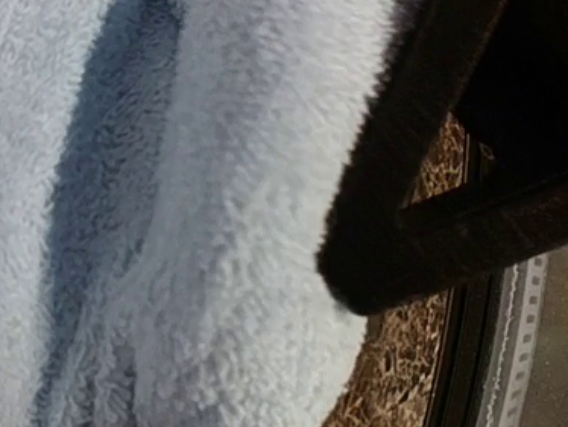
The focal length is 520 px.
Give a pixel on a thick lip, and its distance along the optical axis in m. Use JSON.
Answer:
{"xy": [261, 180], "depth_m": 0.072}

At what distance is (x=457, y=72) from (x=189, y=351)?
5.8cm

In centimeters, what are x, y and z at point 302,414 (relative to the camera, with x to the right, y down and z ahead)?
(0.3, 3.0, 7.5)

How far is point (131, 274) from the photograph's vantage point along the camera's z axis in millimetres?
84

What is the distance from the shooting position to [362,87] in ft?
0.245

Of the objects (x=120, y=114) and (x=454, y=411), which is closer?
(x=120, y=114)

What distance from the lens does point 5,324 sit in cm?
8.0

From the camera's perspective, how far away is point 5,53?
78 millimetres

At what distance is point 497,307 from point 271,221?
0.206 meters

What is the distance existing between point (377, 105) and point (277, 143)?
0.018m

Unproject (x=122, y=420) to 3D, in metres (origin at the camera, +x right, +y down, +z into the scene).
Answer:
(-0.027, 0.036, 0.082)

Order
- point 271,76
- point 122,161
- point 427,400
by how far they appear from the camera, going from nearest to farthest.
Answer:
point 271,76 < point 122,161 < point 427,400

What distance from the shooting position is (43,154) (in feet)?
0.278

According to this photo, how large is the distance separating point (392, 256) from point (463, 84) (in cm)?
2.9

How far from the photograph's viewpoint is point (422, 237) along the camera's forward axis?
0.082 meters

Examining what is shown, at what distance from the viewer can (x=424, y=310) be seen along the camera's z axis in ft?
0.627

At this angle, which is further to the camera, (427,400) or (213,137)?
(427,400)

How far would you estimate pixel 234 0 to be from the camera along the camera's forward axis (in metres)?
0.071
